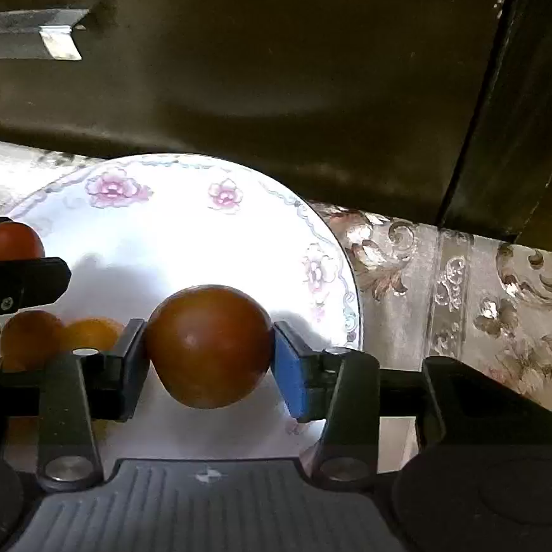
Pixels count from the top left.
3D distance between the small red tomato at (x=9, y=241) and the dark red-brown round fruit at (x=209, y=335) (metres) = 0.091
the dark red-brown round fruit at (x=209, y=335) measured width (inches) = 1.3
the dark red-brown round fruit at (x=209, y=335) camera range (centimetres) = 12.1
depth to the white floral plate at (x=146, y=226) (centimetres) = 23.2
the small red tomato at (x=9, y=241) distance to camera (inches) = 6.5
